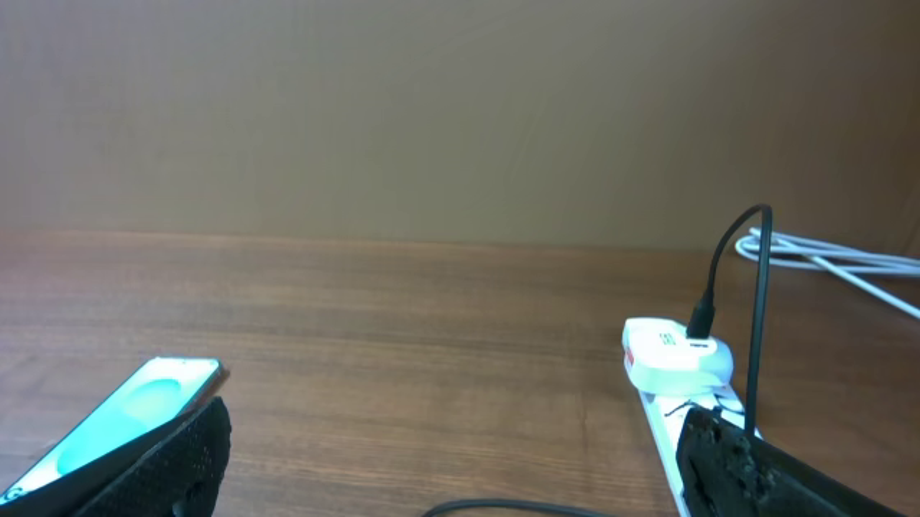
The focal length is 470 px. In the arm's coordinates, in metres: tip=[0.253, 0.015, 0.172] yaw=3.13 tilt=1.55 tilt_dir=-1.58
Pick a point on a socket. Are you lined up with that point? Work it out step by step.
Socket: pixel (682, 359)
Going straight down, the gripper lands: below the image
Gap right in the image ≈ 0.156 m
Gap up in the image ≈ 0.191 m
Image right, in the arm's axes = (cos(yaw), sin(yaw)) = (cos(3.13), sin(3.13)) = (-1.000, 0.012)
Image up, in the arm's axes = (-sin(yaw), cos(yaw)) = (-0.012, -1.000)
Move = gap right * image right + gap up * image up = 0.156 * (-1.000, 0.012) + 0.191 * (-0.012, -1.000) = (-0.158, -0.189) m
Target = tip + move = (0.253, 0.015) + (-0.158, -0.189) = (0.095, -0.174) m
Distance to move = sqrt((-0.158)^2 + (-0.189)^2) = 0.246 m
Lined up (within 0.02 m)? 0.246 >= 0.02, so no
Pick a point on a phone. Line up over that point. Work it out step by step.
Phone: pixel (122, 424)
Going straight down, the gripper lands: below the image
Gap right in the image ≈ -0.241 m
Gap up in the image ≈ 0.176 m
Image right, in the arm's axes = (cos(yaw), sin(yaw)) = (cos(3.13), sin(3.13)) = (-1.000, 0.012)
Image up, in the arm's axes = (-sin(yaw), cos(yaw)) = (-0.012, -1.000)
Move = gap right * image right + gap up * image up = -0.241 * (-1.000, 0.012) + 0.176 * (-0.012, -1.000) = (0.239, -0.179) m
Target = tip + move = (0.253, 0.015) + (0.239, -0.179) = (0.492, -0.164) m
Distance to move = sqrt(0.239^2 + (-0.179)^2) = 0.299 m
Already lined up (within 0.02 m)? 0.299 >= 0.02, so no
